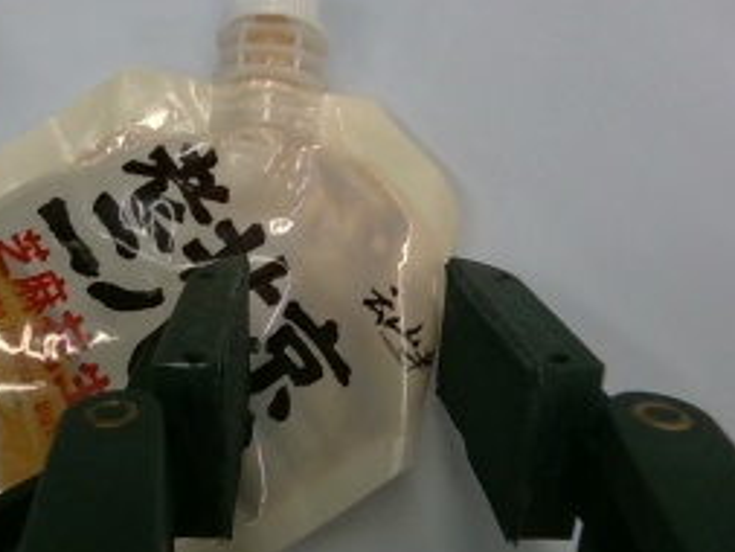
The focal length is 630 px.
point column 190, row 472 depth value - 0.070 m
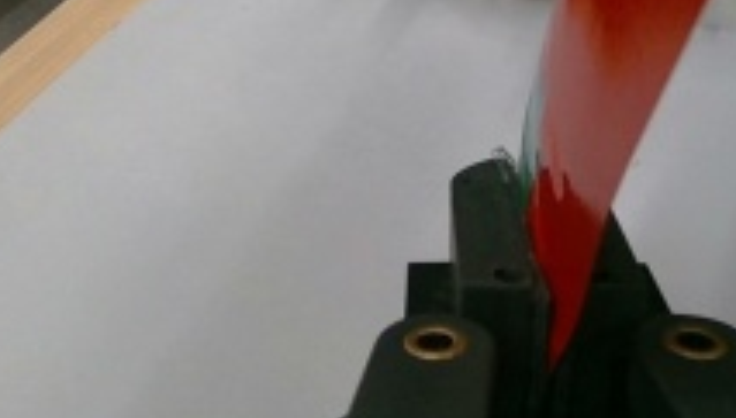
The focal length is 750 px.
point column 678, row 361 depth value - 0.070 m
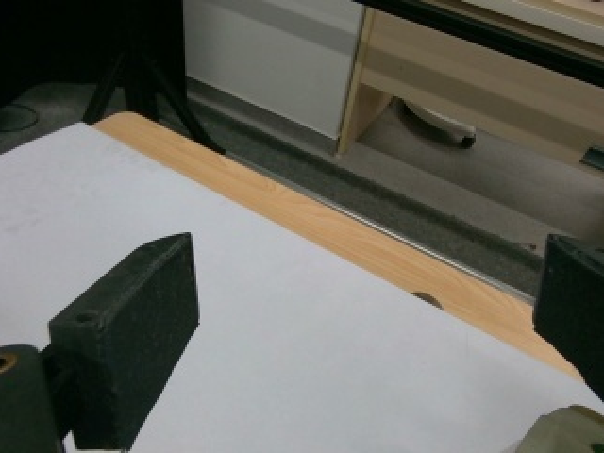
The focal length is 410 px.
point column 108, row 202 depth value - 0.503 m
